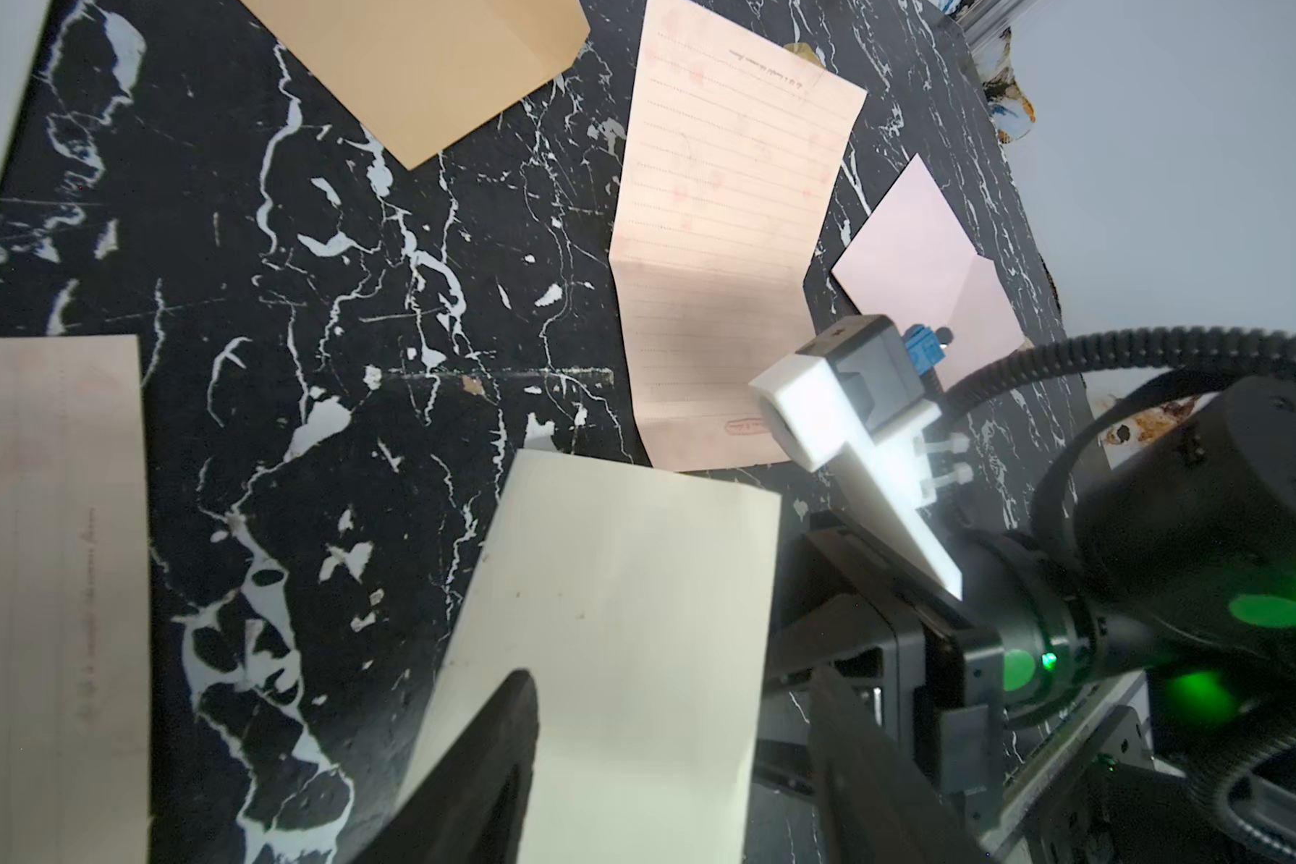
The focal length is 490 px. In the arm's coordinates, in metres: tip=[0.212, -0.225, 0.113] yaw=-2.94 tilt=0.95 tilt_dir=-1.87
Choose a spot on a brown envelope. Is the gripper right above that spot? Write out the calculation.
Brown envelope: at (427, 63)
Spot straight below the gripper: (520, 649)
Error right in the image ≈ -0.063 m
Error up in the image ≈ 0.220 m
Image right, in the arm's axes = (cos(yaw), sin(yaw)) = (cos(-2.94), sin(-2.94)) = (-0.980, -0.200)
Image up, in the arm's axes = (-sin(yaw), cos(yaw)) = (0.200, -0.980)
Move = error right × image right + error up × image up = -0.063 × (-0.980, -0.200) + 0.220 × (0.200, -0.980) = (0.106, -0.203) m
Target = tip + move = (0.212, -0.225) + (0.106, -0.203) = (0.318, -0.428) m
Length of the move = √(0.106² + (-0.203)²) = 0.229 m
Lined up (within 0.02 m)? 0.229 ≥ 0.02, so no
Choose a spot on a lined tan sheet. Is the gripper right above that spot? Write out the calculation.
Lined tan sheet: at (741, 120)
Spot straight below the gripper: (520, 649)
Error right in the image ≈ 0.066 m
Error up in the image ≈ 0.220 m
Image right, in the arm's axes = (cos(yaw), sin(yaw)) = (cos(-2.94), sin(-2.94)) = (-0.980, -0.200)
Image up, in the arm's axes = (-sin(yaw), cos(yaw)) = (0.200, -0.980)
Move = error right × image right + error up × image up = 0.066 × (-0.980, -0.200) + 0.220 × (0.200, -0.980) = (-0.021, -0.229) m
Target = tip + move = (0.212, -0.225) + (-0.021, -0.229) = (0.191, -0.454) m
Length of the move = √((-0.021)² + (-0.229)²) = 0.230 m
Lined up (within 0.02 m)? 0.230 ≥ 0.02, so no
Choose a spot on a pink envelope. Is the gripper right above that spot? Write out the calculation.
Pink envelope: at (909, 271)
Spot straight below the gripper: (520, 649)
Error right in the image ≈ 0.283 m
Error up in the image ≈ 0.248 m
Image right, in the arm's axes = (cos(yaw), sin(yaw)) = (cos(-2.94), sin(-2.94)) = (-0.980, -0.200)
Image up, in the arm's axes = (-sin(yaw), cos(yaw)) = (0.200, -0.980)
Move = error right × image right + error up × image up = 0.283 × (-0.980, -0.200) + 0.248 × (0.200, -0.980) = (-0.228, -0.300) m
Target = tip + move = (0.212, -0.225) + (-0.228, -0.300) = (-0.016, -0.525) m
Length of the move = √((-0.228)² + (-0.300)²) = 0.377 m
Lined up (within 0.02 m)? 0.377 ≥ 0.02, so no
